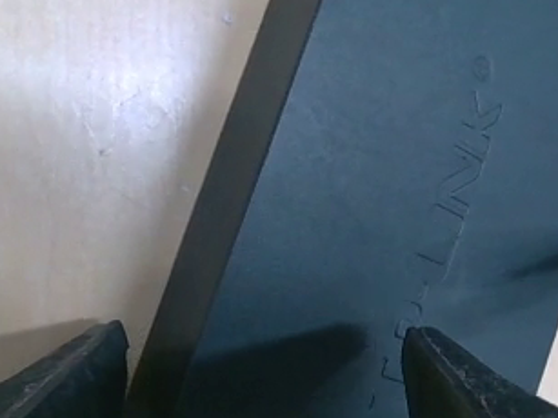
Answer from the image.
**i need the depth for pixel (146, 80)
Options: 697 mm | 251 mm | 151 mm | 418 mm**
151 mm

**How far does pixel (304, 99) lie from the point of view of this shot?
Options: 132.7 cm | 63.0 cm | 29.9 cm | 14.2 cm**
14.2 cm

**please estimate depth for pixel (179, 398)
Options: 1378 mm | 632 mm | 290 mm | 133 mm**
133 mm

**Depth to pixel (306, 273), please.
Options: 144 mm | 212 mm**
144 mm

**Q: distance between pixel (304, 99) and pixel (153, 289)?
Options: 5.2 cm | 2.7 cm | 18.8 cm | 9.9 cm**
5.2 cm

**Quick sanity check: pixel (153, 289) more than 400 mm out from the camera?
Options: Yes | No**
No

